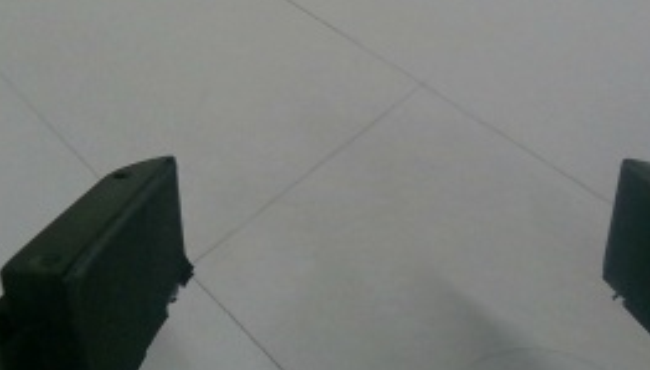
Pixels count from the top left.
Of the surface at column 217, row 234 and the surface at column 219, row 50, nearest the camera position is the surface at column 217, row 234.
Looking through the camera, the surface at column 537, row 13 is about 20 centimeters away.
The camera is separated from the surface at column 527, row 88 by 17 centimeters.
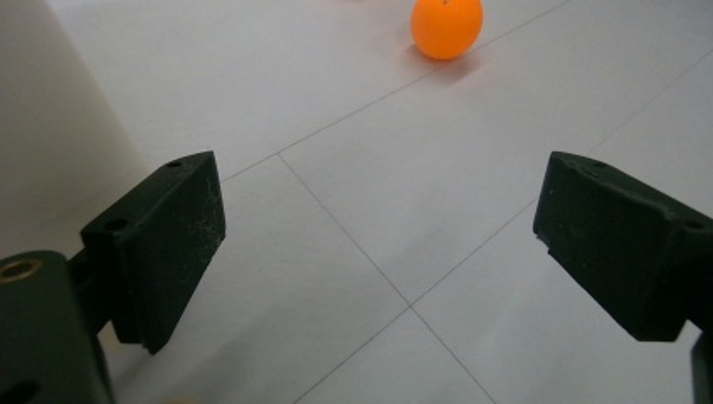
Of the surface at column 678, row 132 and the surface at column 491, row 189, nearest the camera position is the surface at column 491, row 189.
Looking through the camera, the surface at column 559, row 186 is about 9 centimeters away.
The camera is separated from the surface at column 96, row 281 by 6 centimeters.
